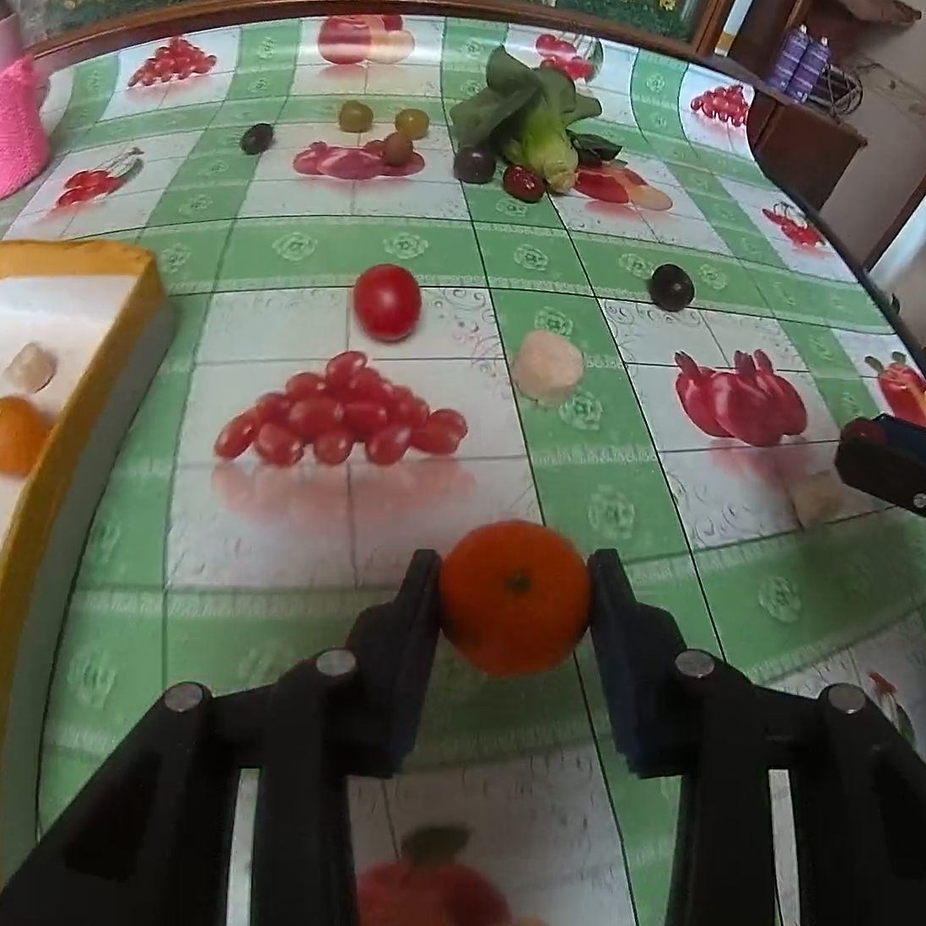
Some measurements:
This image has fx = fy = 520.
Would you mind estimating how wide the pale round slice is, in m? Approx. 0.028 m.
How wide does the hand have to open to take the orange tangerine, in m? Approx. 0.031 m.
Tell me the width of the red tomato in the real world. I need it in m. Approx. 0.029 m.
How far off is the orange tangerine at [517, 598] from the small pale cube at [816, 501], in m? Approx. 0.186 m.
Of the pale round slice and the dark plum, which sits deeper in the scene? The dark plum.
